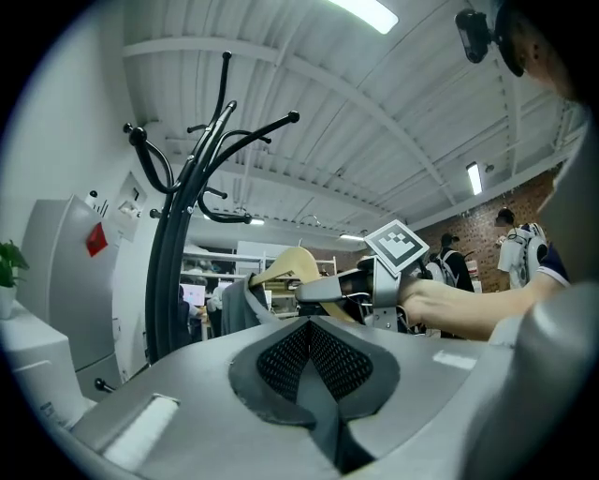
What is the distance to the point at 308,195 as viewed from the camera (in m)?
2.62

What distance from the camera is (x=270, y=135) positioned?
1435 mm

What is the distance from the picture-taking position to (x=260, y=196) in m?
2.58

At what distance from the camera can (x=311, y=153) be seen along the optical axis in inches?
67.26

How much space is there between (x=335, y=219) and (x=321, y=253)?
1.41 metres

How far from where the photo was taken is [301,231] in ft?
12.50

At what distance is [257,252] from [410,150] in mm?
4317

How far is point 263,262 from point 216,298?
180.0cm

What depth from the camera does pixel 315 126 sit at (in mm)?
1338

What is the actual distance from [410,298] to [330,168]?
219.2cm

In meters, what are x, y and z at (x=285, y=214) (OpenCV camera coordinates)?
(-0.396, -0.654, 3.292)

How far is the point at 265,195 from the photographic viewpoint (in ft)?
8.44

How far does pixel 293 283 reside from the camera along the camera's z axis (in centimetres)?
316.8

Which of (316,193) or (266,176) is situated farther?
(316,193)

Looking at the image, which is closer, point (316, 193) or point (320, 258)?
point (316, 193)

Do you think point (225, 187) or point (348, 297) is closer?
point (348, 297)

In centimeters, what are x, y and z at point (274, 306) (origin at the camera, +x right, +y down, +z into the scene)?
(-61.8, 142.3, 293.4)

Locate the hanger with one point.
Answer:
(288, 263)
